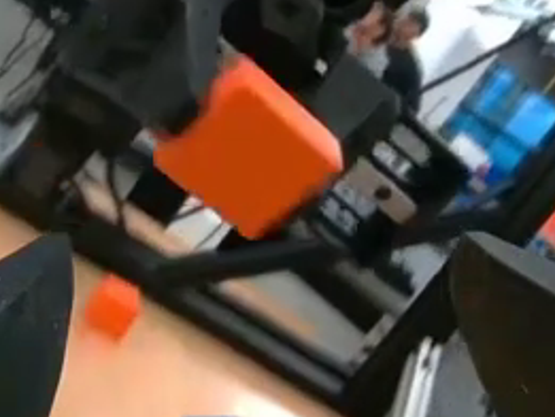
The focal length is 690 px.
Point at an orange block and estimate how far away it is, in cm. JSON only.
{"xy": [256, 158], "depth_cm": 15.6}
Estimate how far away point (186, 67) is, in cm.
16.2
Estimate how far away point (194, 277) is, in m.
0.597
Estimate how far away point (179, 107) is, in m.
0.156
